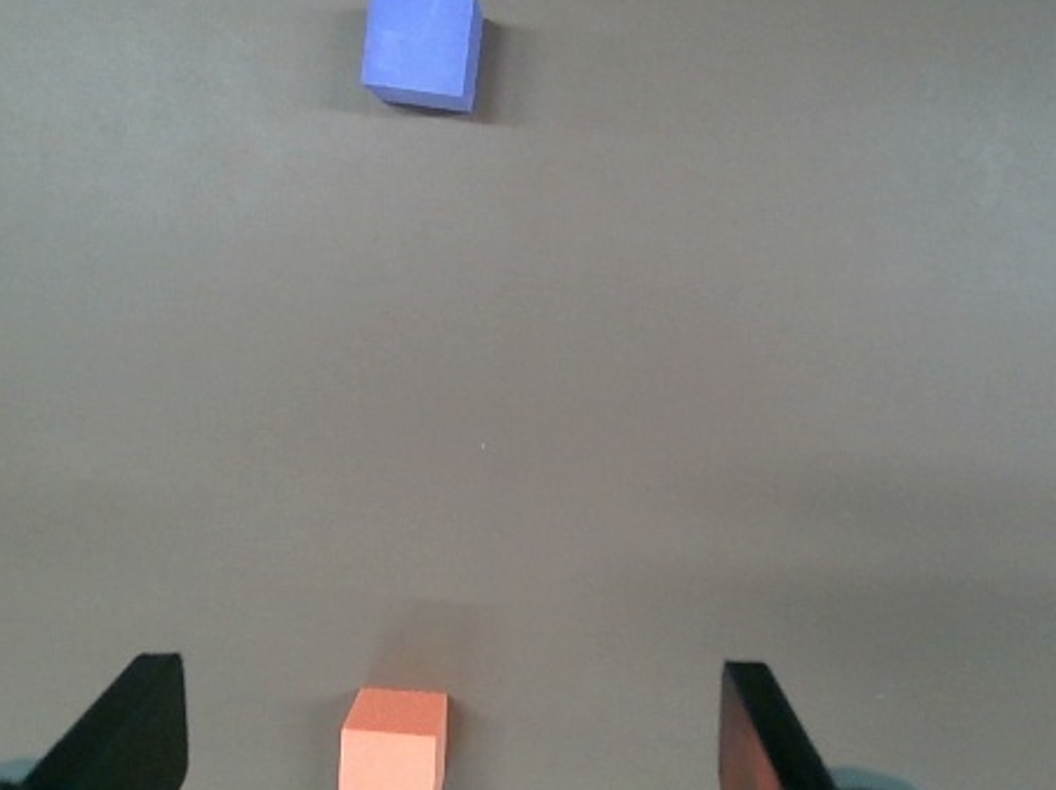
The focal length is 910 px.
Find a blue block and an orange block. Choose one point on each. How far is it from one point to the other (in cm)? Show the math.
Blue block: at (424, 38), depth: about 51.2 cm
Orange block: at (391, 765), depth: about 56.5 cm
Gap in the image plane: about 43.6 cm
Depth gap = 56.5 - 51.2 = 5.3 cm
Straight-line distance = sqrt(gap in the image plane^2 + depth gap^2) = sqrt(43.6^2 + 5.3^2) = 43.9 cm
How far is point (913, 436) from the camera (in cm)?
58.6
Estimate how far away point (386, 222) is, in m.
0.586
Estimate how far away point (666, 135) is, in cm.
57.4
